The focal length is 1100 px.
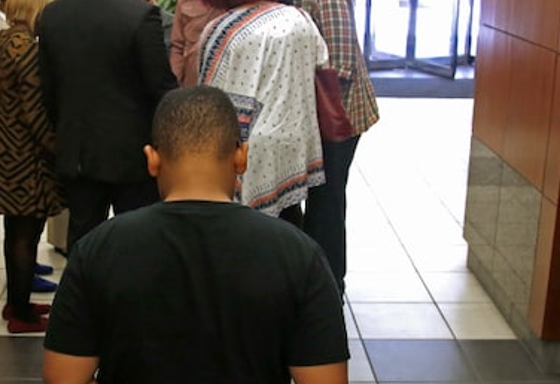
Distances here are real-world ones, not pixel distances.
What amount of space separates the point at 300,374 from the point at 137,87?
2.70m

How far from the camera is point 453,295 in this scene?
18.5ft

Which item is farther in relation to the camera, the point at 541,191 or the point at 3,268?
the point at 3,268

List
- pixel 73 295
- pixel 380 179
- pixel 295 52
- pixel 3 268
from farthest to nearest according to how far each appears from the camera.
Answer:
1. pixel 380 179
2. pixel 3 268
3. pixel 295 52
4. pixel 73 295

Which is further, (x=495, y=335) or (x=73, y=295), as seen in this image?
(x=495, y=335)

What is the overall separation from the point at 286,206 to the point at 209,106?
2.37 meters

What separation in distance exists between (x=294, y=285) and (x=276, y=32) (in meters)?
2.35

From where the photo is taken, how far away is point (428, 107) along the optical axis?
1164cm

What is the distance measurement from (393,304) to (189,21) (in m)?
1.92

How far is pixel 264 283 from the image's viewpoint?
1778 millimetres

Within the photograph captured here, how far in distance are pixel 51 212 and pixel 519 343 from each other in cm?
219

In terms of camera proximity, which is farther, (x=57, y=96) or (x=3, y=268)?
(x=3, y=268)

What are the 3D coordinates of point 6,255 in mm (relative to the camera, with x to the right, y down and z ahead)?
(-1252, 289, 4967)

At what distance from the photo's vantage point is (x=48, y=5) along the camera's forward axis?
4461 mm

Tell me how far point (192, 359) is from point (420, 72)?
39.8 feet

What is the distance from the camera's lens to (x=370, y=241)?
661 centimetres

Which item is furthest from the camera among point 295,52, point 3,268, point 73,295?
point 3,268

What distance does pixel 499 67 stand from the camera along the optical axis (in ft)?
18.1

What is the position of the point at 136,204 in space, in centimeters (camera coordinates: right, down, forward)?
(-60, 5, 454)

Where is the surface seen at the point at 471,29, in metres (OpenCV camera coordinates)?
(2.33, -1.98, 13.68)

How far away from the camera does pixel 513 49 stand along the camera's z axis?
5.29m

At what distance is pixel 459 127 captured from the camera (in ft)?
34.5

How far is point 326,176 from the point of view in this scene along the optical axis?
492 cm
